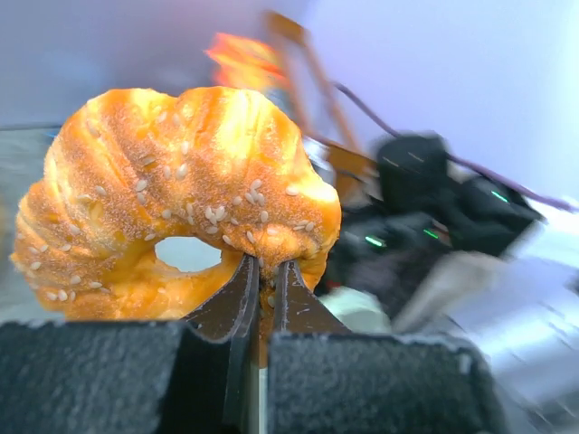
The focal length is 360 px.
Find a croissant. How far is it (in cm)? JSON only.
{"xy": [147, 166], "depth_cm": 11.9}
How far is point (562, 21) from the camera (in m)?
0.583
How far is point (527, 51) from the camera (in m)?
0.622
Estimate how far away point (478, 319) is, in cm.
82.0
